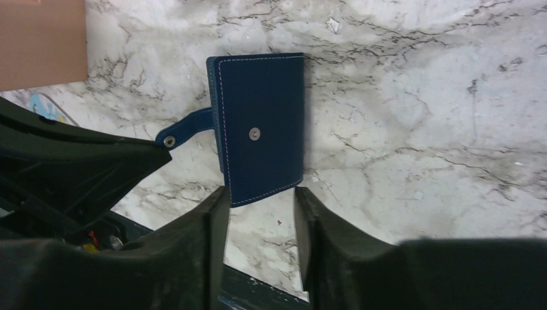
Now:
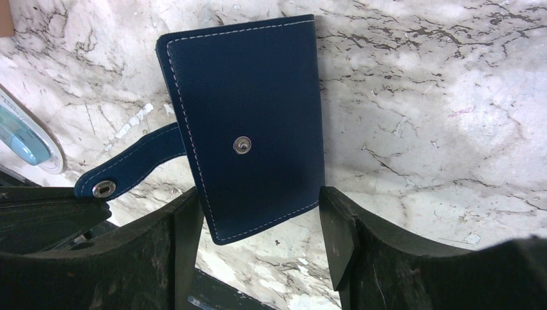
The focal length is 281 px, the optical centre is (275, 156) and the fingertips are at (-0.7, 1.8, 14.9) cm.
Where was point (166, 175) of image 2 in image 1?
[192, 175]
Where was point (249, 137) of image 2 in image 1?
[259, 129]
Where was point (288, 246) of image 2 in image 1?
[288, 224]
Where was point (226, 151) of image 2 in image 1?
[244, 137]
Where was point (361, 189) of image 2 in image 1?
[335, 166]
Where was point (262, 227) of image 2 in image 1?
[264, 195]
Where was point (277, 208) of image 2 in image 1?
[274, 182]
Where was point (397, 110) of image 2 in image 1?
[349, 103]
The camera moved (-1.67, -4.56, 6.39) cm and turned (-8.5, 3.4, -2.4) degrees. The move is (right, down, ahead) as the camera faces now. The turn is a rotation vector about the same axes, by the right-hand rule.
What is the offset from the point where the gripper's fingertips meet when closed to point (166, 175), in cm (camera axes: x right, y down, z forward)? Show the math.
In image 1: (192, 175)
Lens distortion: small
Corrected for the turn = (192, 175) rotated by (8.5, -3.4, 2.4) degrees = (173, 129)
Shift in y = 129 - 175 = -46 px
Pixels from centre = 129 - 156 = -27 px
Depth = (focal length × move down - pixels from centre × move ahead) / shift = (281 × (-4.56) - (-27) × 6.39) / (-46) = (-1281.36 - (-172.53)) / (-46) = -1108.83 / (-46) = 24.1 cm
Right of the camera = (x - centre x) × depth / focal length = (166 - 275) × 24.1 / 281 = -9.3 cm
Down from the camera = (y - centre y) × depth / focal length = (175 - 156) × 24.1 / 281 = 1.6 cm
From the fingertips = (right, down, depth) - fingertips = (-9.3, 1.6, 24.1) - (-0.7, 1.8, 14.9) = (-8.6, -0.2, 9.2) cm
Between the fingers? no
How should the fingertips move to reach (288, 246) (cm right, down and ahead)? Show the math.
In image 1: (288, 224)
Lens distortion: small
Corrected for the turn = (288, 224) rotated by (8.5, -3.4, 2.4) degrees = (269, 181)
Shift in y = 181 - 246 = -65 px
Pixels from centre = 181 - 156 = 25 px
Depth = (focal length × move down - pixels from centre × move ahead) / shift = (281 × (-4.56) - 25 × 6.39) / (-65) = (-1281.36 - 159.75) / (-65) = -1441.11 / (-65) = 22.2 cm
Right of the camera = (x - centre x) × depth / focal length = (288 - 275) × 22.2 / 281 = 1.0 cm
Down from the camera = (y - centre y) × depth / focal length = (246 - 156) × 22.2 / 281 = 7.1 cm
From the fingertips = (right, down, depth) - fingertips = (1.0, 7.1, 22.2) - (-0.7, 1.8, 14.9) = (1.7, 5.3, 7.3) cm
Between the fingers? no
